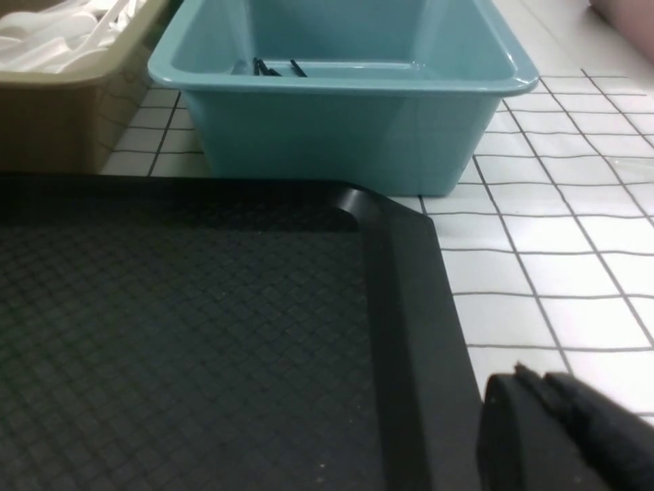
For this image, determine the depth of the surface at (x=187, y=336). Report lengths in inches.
12.3 inches.
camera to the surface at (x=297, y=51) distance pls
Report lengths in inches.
24.4 inches.
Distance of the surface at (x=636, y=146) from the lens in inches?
19.7 inches.
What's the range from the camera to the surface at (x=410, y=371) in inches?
10.7 inches.
